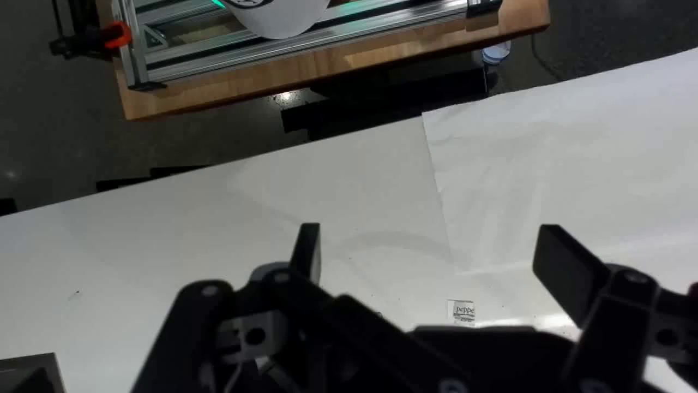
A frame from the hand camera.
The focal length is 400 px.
Tell me the distance from the camera to the spot at (x=302, y=183). I need it in centimetres.
Answer: 45.7 centimetres
Guess how far the counter at (x=142, y=251) is from the lens. I need it in centimetres. Not visible? Then just say "missing".
Answer: 51.5 centimetres
